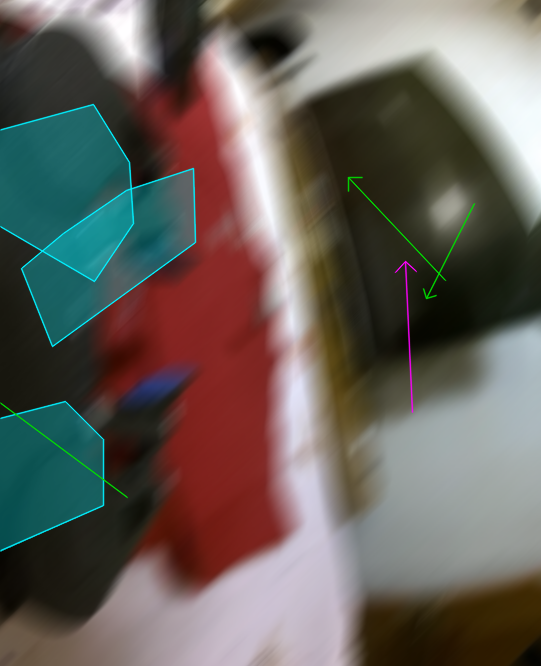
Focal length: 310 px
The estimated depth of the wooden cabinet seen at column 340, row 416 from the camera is 819 mm.
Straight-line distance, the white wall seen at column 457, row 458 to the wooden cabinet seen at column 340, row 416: 521 mm.
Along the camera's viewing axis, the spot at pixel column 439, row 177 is 804 mm out.
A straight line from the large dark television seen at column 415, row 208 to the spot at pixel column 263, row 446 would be 885 mm long.
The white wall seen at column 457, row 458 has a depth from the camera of 854 mm.
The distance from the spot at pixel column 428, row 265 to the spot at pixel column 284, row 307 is 594 mm.
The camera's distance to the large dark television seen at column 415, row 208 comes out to 846 mm.
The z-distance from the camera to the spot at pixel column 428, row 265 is 807 mm.
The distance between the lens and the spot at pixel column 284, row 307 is 471 mm.
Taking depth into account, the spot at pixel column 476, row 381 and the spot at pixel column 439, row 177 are 706 mm apart.
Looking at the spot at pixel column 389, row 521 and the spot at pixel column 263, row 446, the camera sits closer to the spot at pixel column 263, row 446.
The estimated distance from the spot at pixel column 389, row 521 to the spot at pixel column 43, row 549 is 1251 mm.
